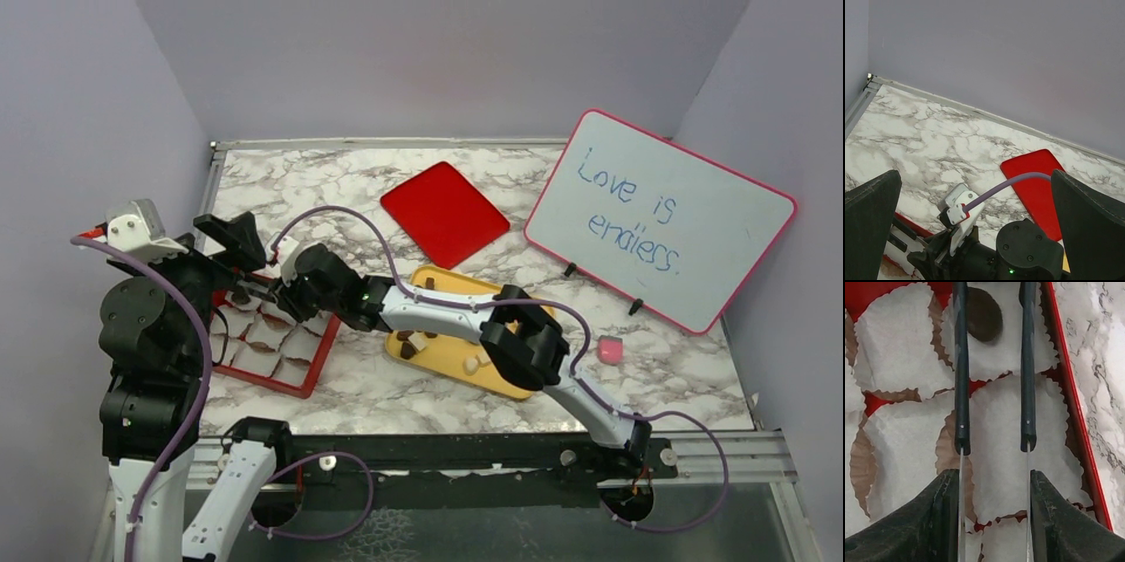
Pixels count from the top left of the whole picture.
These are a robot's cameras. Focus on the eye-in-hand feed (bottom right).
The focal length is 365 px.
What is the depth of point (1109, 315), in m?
0.251
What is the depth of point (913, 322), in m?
0.238
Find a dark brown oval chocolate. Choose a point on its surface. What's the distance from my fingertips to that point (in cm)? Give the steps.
Where the fingertips would meet: pixel (995, 477), depth ≈ 14.9 cm
Dark brown oval chocolate: pixel (983, 314), depth ≈ 23.0 cm
Forward = object depth − fingertip depth = 23.0 − 14.9 = 8.1 cm
Right of the fingertips ≈ -1.0 cm
Down from the fingertips ≈ -9.3 cm
Straight-line distance = √(forward² + right² + down²) = √(8.1² + (-1.0)² + (-9.3)²) = 12.4 cm
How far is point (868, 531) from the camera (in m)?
0.086
